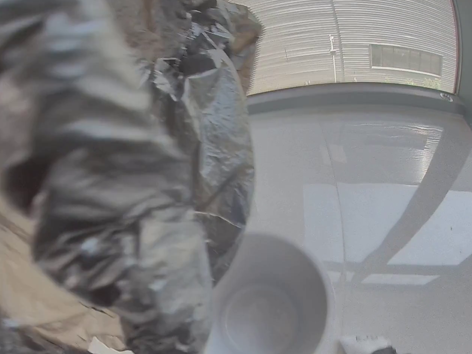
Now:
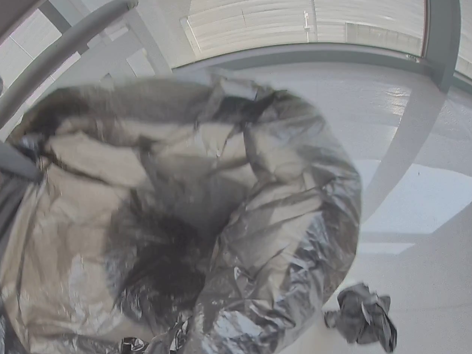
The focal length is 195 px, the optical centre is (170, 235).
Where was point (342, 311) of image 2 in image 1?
out of view
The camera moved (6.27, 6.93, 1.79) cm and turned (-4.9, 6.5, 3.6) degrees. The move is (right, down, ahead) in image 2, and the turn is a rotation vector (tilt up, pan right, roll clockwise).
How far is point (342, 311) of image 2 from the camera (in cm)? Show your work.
In image 1: out of view, so can't triangulate
Estimated depth ~ 21.1 cm
